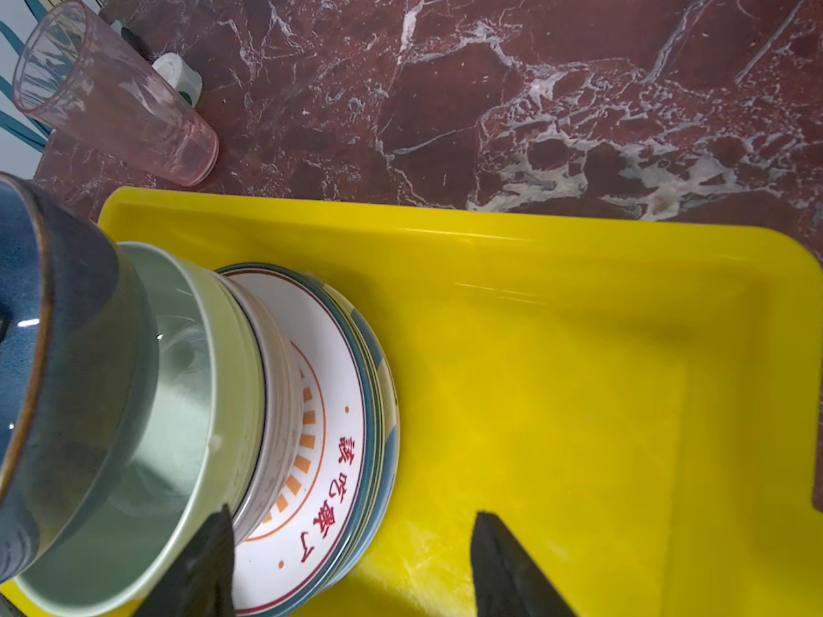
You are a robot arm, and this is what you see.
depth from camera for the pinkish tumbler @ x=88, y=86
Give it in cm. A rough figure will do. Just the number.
30
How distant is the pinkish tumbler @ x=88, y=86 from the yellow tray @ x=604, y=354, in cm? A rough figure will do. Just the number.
36
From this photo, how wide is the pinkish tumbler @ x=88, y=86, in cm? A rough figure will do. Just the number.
7
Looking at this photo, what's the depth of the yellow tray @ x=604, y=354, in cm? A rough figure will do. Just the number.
23
